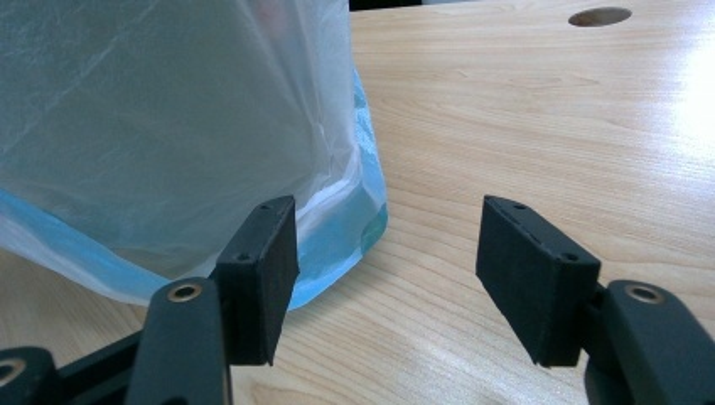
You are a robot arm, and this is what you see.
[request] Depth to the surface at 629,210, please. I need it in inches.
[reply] About 6.7in.
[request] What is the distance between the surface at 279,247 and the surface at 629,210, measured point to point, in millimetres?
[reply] About 168mm.
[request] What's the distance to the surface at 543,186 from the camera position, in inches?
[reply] About 7.7in.
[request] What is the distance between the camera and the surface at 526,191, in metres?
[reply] About 0.196m.
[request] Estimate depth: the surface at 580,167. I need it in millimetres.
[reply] About 198mm.
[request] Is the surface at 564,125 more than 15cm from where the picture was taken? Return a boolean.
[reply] True
